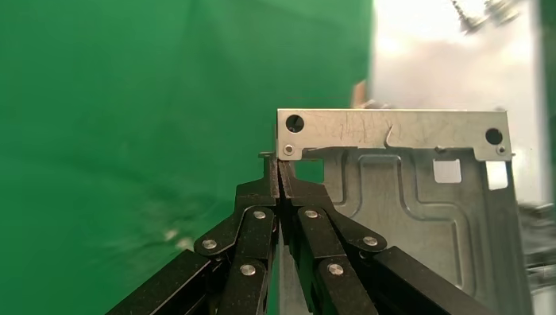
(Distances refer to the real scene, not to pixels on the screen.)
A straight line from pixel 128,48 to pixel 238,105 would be 11.4 cm long.
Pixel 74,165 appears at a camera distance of 28.1 cm.
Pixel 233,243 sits 10.2 cm from the camera.
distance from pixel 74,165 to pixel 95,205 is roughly 3.8 cm
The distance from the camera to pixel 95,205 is 28.3 cm.
